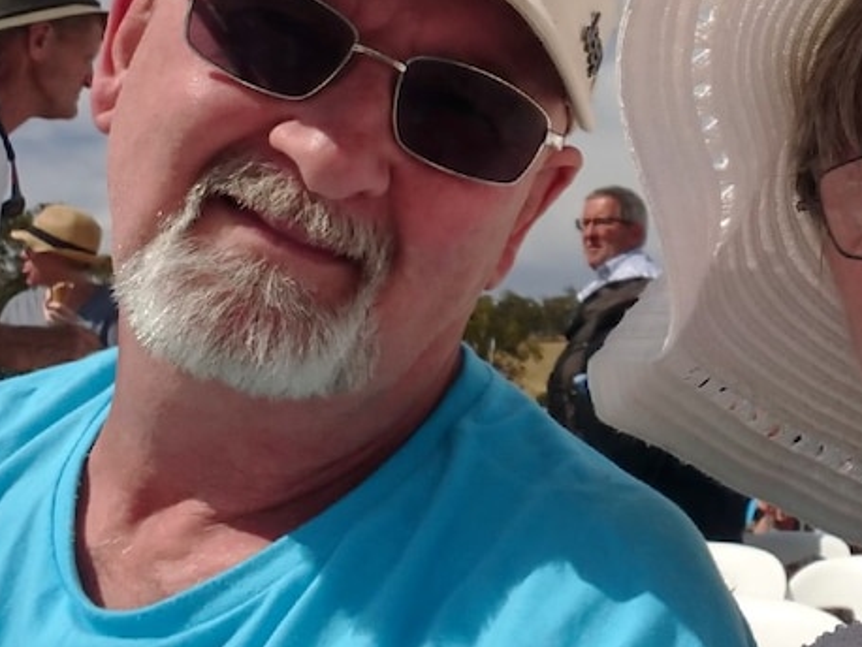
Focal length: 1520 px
[request] Say how far the dark sunglass lens seen at (268, 32) is from the man's sunglasses seen at (324, 46). I need it in millimetres. Answer in a sentence.
[reply] The segment joining the dark sunglass lens seen at (268, 32) and the man's sunglasses seen at (324, 46) has a length of 19 mm.
